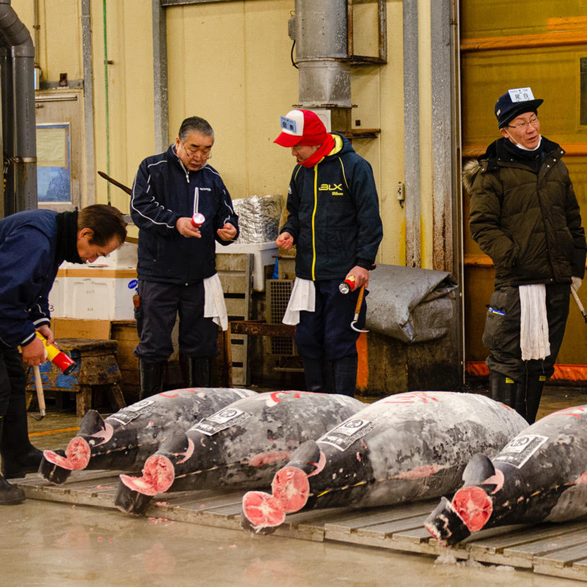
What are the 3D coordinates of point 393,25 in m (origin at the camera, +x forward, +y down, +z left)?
(8.58, -2.04, -0.77)

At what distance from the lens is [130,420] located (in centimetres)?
499

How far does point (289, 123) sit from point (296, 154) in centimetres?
19

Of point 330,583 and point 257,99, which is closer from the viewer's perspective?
point 330,583

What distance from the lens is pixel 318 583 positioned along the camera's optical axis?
3.67 meters

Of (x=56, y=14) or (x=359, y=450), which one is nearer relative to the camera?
(x=359, y=450)

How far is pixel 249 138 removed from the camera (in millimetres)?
9414

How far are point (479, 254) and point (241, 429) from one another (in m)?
4.32

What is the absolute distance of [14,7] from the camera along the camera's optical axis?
1032cm

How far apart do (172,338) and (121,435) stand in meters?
2.29

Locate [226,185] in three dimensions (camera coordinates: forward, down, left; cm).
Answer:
(955, -92, 57)

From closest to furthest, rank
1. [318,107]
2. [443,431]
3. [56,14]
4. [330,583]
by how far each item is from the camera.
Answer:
[330,583], [443,431], [318,107], [56,14]

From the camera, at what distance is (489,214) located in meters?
5.73

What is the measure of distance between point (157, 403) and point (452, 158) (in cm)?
411

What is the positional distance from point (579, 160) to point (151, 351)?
12.0ft

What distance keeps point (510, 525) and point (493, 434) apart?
566 mm

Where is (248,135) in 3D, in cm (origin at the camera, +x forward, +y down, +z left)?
(941, -133, 37)

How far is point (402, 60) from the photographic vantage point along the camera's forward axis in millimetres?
8570

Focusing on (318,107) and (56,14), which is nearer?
(318,107)

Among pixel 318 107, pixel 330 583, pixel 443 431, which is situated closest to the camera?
pixel 330 583

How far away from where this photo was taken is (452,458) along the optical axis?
4453mm

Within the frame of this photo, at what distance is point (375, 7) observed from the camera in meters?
8.60

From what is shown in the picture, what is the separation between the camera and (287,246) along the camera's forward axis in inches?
245
